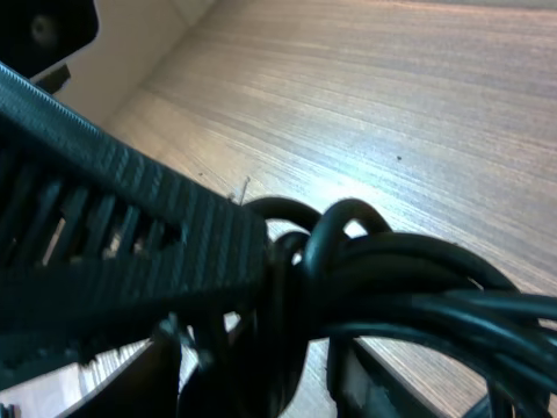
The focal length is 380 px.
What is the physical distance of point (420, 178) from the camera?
35.2 centimetres

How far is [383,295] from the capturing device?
0.088m

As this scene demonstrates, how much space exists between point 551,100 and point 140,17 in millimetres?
696

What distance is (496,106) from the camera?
1.145 ft

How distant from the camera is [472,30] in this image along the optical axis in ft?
1.328

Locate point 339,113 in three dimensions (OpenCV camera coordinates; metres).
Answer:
(0.070, -0.112, 0.443)

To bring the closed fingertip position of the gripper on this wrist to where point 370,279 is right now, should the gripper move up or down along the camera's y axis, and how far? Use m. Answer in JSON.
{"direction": "up", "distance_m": 0.019}

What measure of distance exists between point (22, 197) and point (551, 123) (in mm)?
375

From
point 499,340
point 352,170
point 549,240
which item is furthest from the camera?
point 352,170

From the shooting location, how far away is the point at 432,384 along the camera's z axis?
0.880 feet

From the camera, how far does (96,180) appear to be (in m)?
0.065

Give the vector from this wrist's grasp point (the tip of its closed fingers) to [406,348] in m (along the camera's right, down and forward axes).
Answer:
(0.101, 0.071, 0.193)

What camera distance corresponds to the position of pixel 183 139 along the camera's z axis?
0.584 m

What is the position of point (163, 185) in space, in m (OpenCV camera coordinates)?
(-0.021, -0.004, 0.069)

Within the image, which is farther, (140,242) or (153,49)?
(153,49)

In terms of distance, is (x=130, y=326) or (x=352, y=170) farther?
(x=352, y=170)

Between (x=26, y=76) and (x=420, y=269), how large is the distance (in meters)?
0.133

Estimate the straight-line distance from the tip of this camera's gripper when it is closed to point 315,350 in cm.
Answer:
24.4

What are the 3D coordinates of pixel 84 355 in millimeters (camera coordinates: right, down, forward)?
(-34, 26, 64)

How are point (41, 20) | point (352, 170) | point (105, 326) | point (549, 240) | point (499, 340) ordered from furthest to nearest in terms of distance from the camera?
1. point (352, 170)
2. point (549, 240)
3. point (41, 20)
4. point (499, 340)
5. point (105, 326)

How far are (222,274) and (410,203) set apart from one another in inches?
12.10

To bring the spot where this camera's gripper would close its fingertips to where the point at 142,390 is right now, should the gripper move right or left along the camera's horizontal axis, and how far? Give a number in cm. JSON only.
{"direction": "left", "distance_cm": 1.8}

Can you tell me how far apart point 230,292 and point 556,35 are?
0.427m

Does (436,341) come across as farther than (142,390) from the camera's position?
Yes

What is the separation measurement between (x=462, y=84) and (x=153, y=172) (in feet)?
1.274

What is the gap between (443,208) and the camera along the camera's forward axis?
32.6cm

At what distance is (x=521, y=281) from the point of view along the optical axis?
0.896 ft
